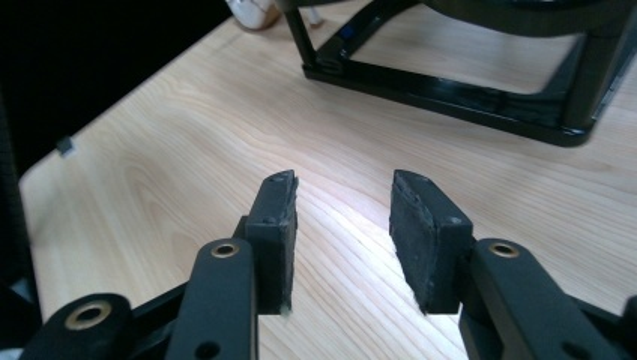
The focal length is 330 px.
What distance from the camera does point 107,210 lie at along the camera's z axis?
13.54 inches

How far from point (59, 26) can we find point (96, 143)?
0.222 metres

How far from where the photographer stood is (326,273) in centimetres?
21.8

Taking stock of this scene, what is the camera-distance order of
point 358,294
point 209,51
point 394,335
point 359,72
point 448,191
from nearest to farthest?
point 394,335 < point 358,294 < point 448,191 < point 359,72 < point 209,51

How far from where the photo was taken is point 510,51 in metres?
0.286

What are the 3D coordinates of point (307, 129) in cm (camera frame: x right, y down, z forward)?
(-1.0, -4.8, 31.3)

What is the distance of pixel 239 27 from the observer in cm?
51.6

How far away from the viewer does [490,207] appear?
20.8 cm

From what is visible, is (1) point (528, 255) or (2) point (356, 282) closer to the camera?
(1) point (528, 255)

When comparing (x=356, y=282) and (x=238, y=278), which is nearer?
(x=238, y=278)

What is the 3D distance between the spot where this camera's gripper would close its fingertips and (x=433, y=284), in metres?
0.045

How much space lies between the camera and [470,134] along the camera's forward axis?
24.7 cm

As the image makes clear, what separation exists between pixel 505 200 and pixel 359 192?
0.319 feet

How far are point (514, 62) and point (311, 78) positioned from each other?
19.4cm

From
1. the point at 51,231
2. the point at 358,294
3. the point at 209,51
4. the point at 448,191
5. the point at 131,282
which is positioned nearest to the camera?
the point at 358,294

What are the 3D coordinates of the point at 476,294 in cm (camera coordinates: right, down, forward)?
(3.3, 2.4, 6.8)

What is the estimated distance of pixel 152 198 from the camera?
330mm

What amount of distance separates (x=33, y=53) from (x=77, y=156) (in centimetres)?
20.3

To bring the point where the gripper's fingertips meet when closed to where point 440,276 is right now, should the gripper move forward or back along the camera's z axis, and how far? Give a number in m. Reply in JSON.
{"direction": "back", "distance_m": 0.038}

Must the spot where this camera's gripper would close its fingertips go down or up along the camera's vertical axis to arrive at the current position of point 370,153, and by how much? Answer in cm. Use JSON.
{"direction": "up", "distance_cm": 2.8}

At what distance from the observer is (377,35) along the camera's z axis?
372 millimetres

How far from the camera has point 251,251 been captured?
0.070 meters

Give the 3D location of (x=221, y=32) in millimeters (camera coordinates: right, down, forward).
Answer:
(-157, -241, 530)

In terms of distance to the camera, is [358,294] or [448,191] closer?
[358,294]

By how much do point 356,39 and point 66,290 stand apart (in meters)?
0.379

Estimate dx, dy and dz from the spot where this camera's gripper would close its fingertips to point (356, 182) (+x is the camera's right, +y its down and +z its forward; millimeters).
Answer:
(22, -5, 143)

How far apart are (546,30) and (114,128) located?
49.2 centimetres
